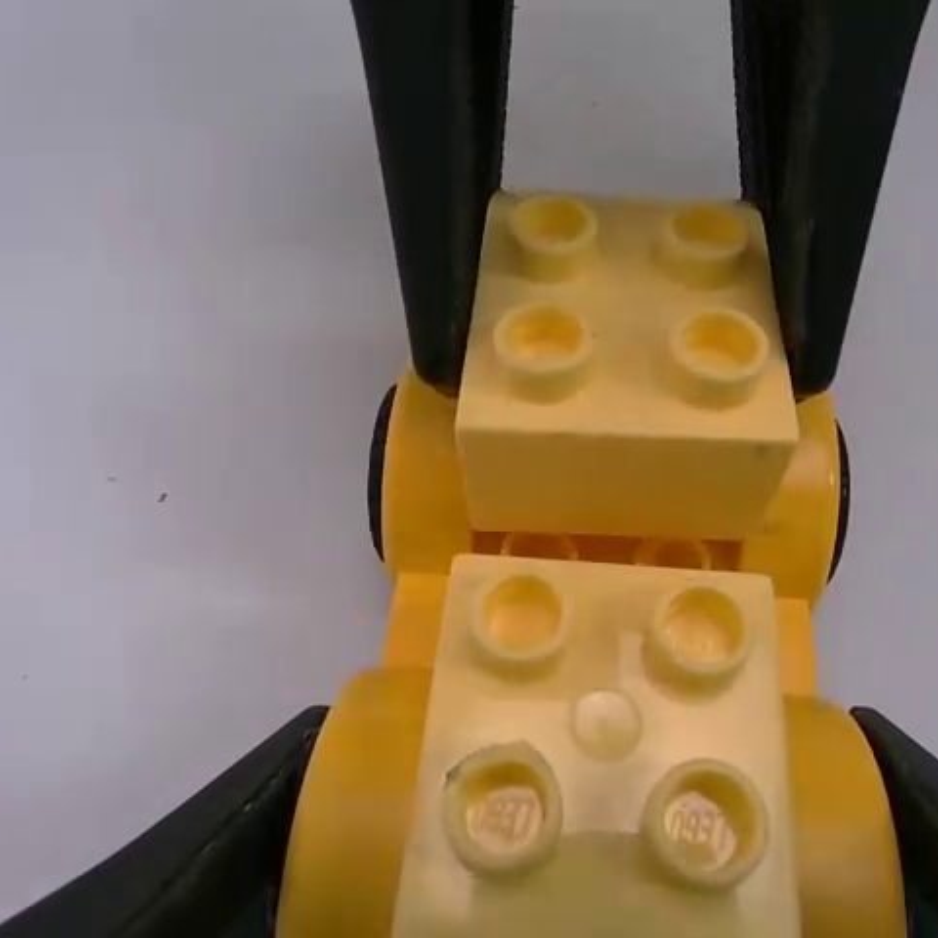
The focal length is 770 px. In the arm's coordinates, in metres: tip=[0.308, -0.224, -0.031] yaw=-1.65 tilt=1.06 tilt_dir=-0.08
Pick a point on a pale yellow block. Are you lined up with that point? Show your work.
Pale yellow block: at (604, 729)
Where the gripper would land, going straight down: (581, 753)
Gap right in the picture ≈ 0.002 m
Gap up in the picture ≈ -0.006 m, ignoring height (the point only appears above the landing spot because of the viewpoint)
Picture right, in the arm's axes = (cos(yaw), sin(yaw)) = (cos(-1.65), sin(-1.65)) = (-0.079, -0.997)
Picture up, in the arm's axes = (-sin(yaw), cos(yaw)) = (0.997, -0.079)
Move = gap right · picture right + gap up · picture up = 0.002 · (-0.079, -0.997) + (-0.006) · (0.997, -0.079) = (-0.006, -0.002) m
New position = tip + move = (0.308, -0.224) + (-0.006, -0.002) = (0.302, -0.226) m
Distance to move = √((-0.006)² + (-0.002)²) = 0.006 m
Lined up (within 0.02 m)? 0.006 < 0.02, so yes
